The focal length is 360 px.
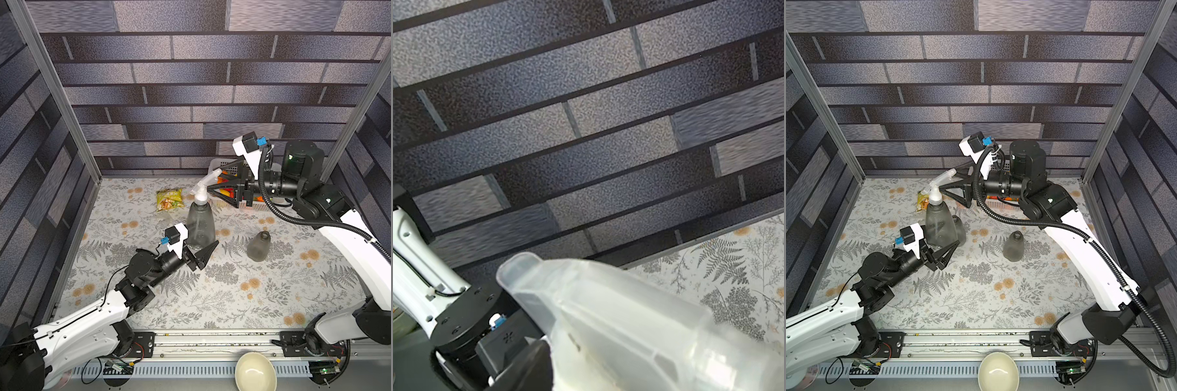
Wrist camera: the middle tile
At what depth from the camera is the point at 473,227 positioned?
0.815 metres

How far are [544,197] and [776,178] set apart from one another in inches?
19.78

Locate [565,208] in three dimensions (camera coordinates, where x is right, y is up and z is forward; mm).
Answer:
(-37, -23, 791)

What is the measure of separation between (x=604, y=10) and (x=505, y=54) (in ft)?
0.570

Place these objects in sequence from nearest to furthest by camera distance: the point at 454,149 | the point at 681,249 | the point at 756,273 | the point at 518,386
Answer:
1. the point at 518,386
2. the point at 756,273
3. the point at 454,149
4. the point at 681,249

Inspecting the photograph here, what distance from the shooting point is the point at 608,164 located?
0.731m

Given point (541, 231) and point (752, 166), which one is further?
point (541, 231)

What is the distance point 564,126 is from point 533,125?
0.176 feet

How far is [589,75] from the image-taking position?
637 mm

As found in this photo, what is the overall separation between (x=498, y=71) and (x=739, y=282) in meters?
0.548

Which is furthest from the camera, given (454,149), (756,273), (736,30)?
(454,149)

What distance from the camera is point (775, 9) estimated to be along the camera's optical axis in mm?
557

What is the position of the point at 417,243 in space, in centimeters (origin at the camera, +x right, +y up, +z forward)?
(-16.0, -4.1, 42.7)

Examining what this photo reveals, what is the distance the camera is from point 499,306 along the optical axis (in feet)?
1.016

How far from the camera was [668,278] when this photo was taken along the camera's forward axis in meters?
0.738

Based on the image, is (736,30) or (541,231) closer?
(736,30)

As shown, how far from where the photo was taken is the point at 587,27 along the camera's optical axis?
59.3cm

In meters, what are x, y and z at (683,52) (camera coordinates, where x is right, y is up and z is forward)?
(0.167, 0.237, 0.606)

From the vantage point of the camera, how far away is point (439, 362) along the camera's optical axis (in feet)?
1.032

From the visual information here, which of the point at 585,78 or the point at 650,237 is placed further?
the point at 650,237

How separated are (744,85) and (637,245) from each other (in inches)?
16.10

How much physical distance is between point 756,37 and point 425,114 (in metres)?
0.583

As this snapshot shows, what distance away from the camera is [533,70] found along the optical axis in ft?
2.085
